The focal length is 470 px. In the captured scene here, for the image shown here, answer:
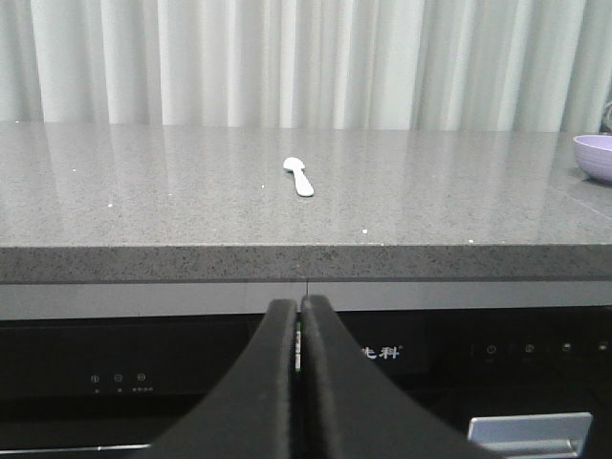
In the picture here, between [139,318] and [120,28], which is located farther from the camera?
[120,28]

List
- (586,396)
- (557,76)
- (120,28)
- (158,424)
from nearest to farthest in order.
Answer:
(158,424) → (586,396) → (120,28) → (557,76)

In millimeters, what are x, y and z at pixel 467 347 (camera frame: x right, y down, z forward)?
(199, 160, 553)

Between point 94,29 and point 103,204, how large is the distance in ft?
2.054

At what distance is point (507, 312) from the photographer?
54.1 cm

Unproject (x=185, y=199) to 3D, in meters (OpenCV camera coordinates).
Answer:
(-0.138, -0.013, 0.592)

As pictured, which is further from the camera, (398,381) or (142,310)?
(398,381)

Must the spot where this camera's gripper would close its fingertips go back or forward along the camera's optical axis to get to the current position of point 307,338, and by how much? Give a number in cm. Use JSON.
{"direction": "back", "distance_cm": 2.1}

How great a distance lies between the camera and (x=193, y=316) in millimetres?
507

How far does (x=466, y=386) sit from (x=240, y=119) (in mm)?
733

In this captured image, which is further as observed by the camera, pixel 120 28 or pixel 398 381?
pixel 120 28

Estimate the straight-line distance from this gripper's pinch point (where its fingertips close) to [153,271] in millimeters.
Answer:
384

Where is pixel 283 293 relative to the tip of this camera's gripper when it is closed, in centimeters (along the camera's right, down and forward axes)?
(-1.3, 6.0, 38.8)

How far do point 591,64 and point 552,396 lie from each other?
86.7cm

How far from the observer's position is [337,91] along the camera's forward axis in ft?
3.516

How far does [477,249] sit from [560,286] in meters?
0.123

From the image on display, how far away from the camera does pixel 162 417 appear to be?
21.46 inches

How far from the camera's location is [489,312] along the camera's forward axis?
0.540m

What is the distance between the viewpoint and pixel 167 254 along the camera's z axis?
47.0 centimetres

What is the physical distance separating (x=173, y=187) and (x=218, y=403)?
1.928ft

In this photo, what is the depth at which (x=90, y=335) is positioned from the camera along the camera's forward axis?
1.642 ft

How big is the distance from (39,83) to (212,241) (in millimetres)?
799

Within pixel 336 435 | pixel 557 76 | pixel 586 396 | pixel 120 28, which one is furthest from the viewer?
pixel 557 76

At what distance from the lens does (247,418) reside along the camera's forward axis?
0.068 meters

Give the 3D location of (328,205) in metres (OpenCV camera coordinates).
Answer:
(0.041, -0.005, 0.590)

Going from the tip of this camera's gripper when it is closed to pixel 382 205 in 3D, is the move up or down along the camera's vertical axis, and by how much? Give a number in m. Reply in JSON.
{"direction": "up", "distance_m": 0.036}

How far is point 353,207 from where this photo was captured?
586 millimetres
